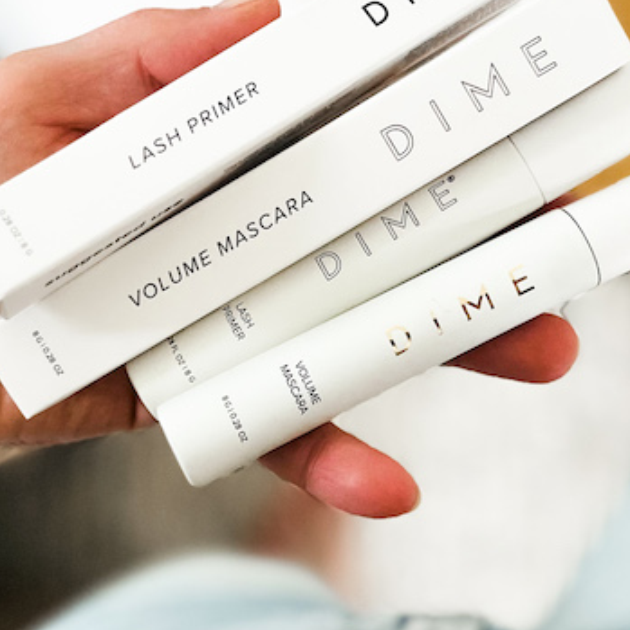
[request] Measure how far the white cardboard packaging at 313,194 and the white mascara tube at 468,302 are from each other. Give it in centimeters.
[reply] 3.5 centimetres
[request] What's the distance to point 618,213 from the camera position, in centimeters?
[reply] 26.5 centimetres
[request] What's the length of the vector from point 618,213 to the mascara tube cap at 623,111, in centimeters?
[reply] 1.9 centimetres
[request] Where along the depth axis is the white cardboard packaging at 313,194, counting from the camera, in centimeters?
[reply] 26.5 centimetres
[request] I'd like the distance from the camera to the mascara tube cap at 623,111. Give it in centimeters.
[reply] 26.6 centimetres
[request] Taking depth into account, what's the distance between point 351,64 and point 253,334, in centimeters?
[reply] 5.6 centimetres
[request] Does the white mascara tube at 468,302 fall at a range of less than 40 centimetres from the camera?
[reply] yep
